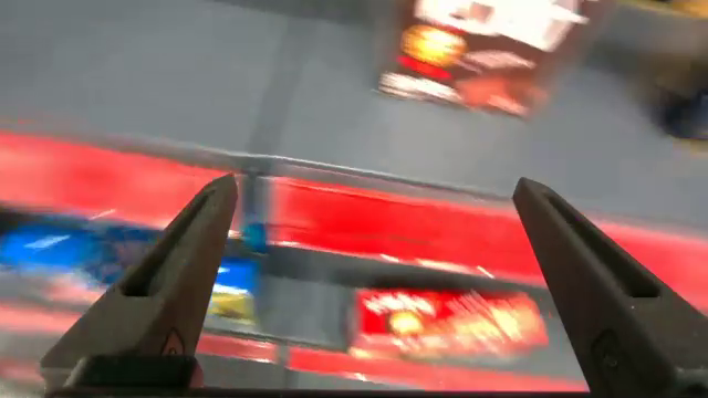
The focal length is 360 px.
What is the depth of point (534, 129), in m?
0.218
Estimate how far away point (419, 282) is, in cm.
54.8
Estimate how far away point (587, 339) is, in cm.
8.4
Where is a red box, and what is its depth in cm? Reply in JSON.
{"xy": [416, 324], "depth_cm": 44.3}
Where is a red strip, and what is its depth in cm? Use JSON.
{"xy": [424, 376], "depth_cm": 49.6}
